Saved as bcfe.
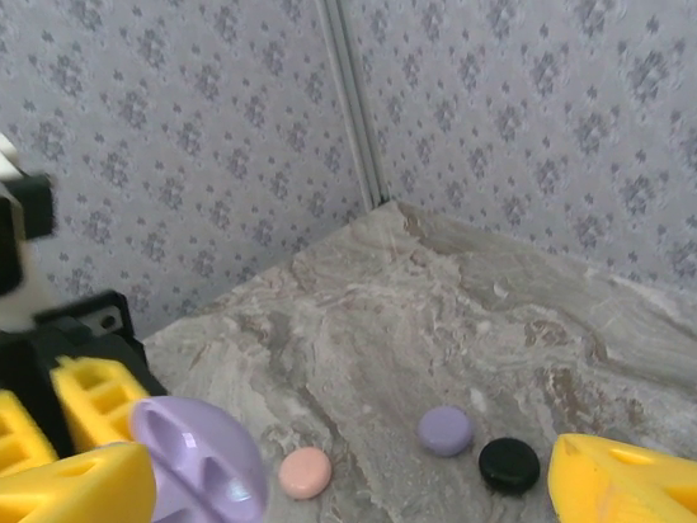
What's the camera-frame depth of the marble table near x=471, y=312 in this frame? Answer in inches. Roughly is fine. 24 inches
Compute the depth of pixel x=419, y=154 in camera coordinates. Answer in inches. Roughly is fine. 33 inches
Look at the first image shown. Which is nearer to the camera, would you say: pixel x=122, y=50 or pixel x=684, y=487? pixel x=684, y=487
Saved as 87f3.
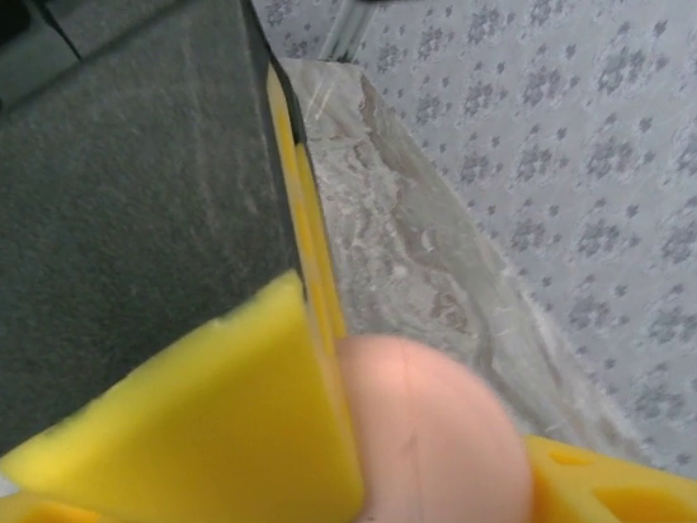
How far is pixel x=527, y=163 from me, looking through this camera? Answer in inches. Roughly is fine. 24 inches
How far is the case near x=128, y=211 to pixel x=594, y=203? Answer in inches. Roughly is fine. 23 inches
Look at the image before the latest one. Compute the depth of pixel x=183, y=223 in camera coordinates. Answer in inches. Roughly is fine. 31 inches
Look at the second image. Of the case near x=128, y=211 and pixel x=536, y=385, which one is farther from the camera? pixel x=536, y=385
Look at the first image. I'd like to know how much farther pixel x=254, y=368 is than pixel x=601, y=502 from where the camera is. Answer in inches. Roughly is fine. 21 inches
